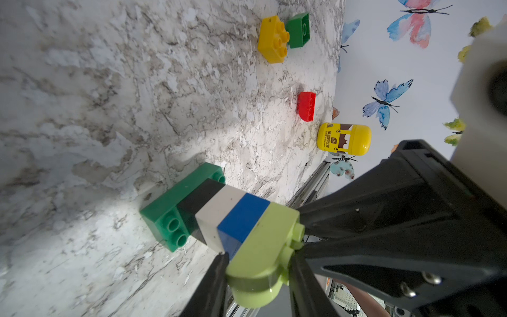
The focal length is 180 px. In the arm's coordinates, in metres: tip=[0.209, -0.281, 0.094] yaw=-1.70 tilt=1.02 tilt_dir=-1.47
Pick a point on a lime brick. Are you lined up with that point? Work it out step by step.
Lime brick: at (263, 247)
Going straight down, the gripper lands at: (209, 238)
Gap right in the image ~ -0.003 m
Gap up in the image ~ 0.014 m (measured parallel to the ground, though from here the point appears below the landing spot)
Image right, in the arm's axes = (cos(yaw), sin(yaw)) = (cos(-1.70), sin(-1.70)) = (-0.129, -0.992)
Image up, in the arm's axes = (-sin(yaw), cos(yaw)) = (0.992, -0.129)
Move = gap right * image right + gap up * image up = -0.003 * (-0.129, -0.992) + 0.014 * (0.992, -0.129) = (0.014, 0.001) m
Goal = tip + move = (0.209, -0.281) + (0.014, 0.001) = (0.223, -0.280) m
Length of the move = sqrt(0.014**2 + 0.001**2) = 0.014 m
Lined up (within 0.02 m)? 0.014 < 0.02, so yes
